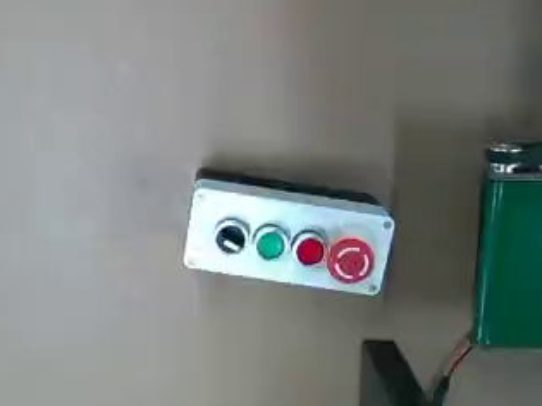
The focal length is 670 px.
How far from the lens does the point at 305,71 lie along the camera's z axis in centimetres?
59.7

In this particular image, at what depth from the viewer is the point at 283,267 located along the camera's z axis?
570 millimetres

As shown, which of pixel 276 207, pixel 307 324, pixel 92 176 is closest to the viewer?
pixel 276 207

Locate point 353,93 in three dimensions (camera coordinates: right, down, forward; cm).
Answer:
(7.4, -10.0, 60.8)

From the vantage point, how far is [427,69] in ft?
1.993

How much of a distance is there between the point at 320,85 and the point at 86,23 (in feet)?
0.710

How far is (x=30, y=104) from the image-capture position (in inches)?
22.93

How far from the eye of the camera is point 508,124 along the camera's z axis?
2.066 feet

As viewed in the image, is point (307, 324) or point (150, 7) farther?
point (307, 324)

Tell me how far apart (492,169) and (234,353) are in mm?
298

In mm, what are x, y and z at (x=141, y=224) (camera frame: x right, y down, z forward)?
(-122, 20, 626)

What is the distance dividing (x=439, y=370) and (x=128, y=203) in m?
0.349

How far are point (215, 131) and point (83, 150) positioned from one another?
0.404 ft

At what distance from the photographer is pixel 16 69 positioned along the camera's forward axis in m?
0.572

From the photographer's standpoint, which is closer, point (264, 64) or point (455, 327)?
point (264, 64)

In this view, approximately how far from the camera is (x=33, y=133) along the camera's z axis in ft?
1.937

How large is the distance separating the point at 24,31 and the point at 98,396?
0.365 metres

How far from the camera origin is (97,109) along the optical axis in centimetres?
59.0

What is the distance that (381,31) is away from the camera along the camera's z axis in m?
0.593

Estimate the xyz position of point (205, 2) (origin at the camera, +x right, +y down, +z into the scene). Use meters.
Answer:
(-0.057, -0.176, 0.571)

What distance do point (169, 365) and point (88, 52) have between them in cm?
31.5

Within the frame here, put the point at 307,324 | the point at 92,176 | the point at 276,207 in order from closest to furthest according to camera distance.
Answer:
1. the point at 276,207
2. the point at 92,176
3. the point at 307,324
